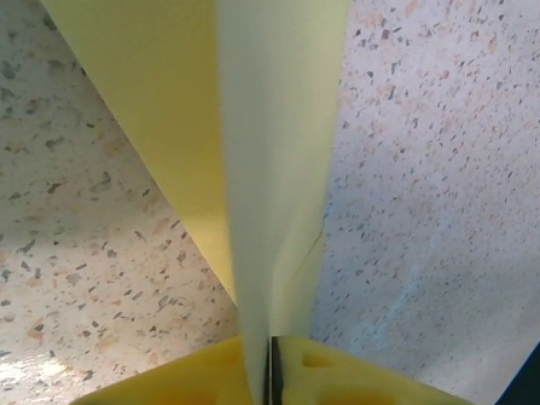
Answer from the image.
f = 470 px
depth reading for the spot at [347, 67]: 130 millimetres.
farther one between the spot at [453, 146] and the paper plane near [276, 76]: The spot at [453, 146].
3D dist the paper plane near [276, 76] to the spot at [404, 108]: 67 millimetres.
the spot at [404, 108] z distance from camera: 157 millimetres.
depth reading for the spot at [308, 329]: 191 millimetres.
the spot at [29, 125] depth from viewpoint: 85 millimetres.
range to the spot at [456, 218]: 230 millimetres.
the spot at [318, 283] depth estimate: 178 millimetres.
